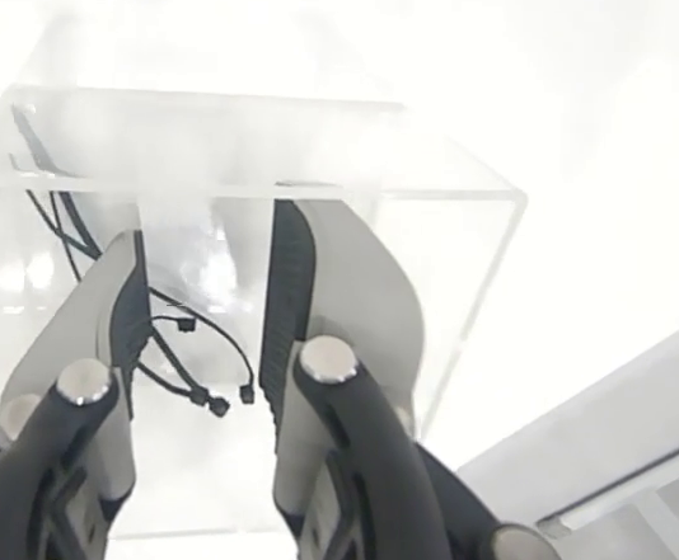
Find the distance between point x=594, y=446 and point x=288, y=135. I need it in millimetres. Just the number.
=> 1566
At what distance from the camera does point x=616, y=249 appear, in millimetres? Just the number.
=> 181
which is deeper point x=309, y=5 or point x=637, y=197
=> point x=637, y=197
